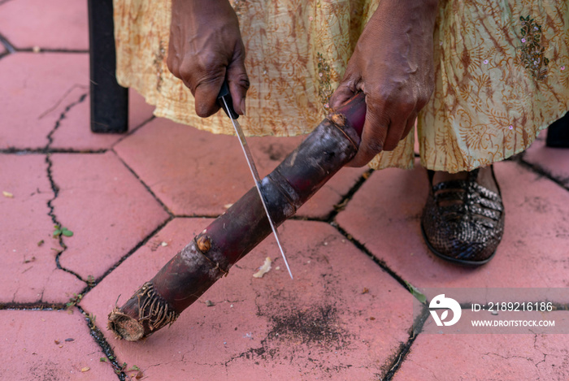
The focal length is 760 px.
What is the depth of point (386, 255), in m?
0.896
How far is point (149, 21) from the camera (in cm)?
91.9
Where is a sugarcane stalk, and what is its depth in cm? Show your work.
Position in the image: (242, 225)
Edges: (118, 337), (364, 113)
Size in the image = √((364 − 118)² + (337 − 113)²) = 333 px
Real size ≈ 32.2 cm
Distance = focal length × real size / size in the image = 760 × 32.2 / 333 = 73.5 cm
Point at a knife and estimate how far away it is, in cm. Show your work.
Position in the image: (248, 155)
Edges: (223, 80), (292, 279)
Size in the image = √((292 − 223)² + (279 − 80)²) = 211 px
Real size ≈ 21.4 cm
Distance = focal length × real size / size in the image = 760 × 21.4 / 211 = 77.1 cm
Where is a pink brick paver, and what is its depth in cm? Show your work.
Position in the image: (212, 167)
Edges: (117, 153), (349, 189)
Size in the image = √((349 − 117)² + (189 − 153)²) = 235 px
Real size ≈ 31.6 cm
Distance = focal length × real size / size in the image = 760 × 31.6 / 235 = 102.2 cm
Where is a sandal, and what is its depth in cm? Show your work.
Position in the image: (463, 220)
Edges: (455, 180), (472, 265)
Size in the image = √((472 − 455)² + (265 − 180)²) = 87 px
Real size ≈ 10.1 cm
Distance = focal length × real size / size in the image = 760 × 10.1 / 87 = 88.2 cm
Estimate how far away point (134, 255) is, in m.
0.886
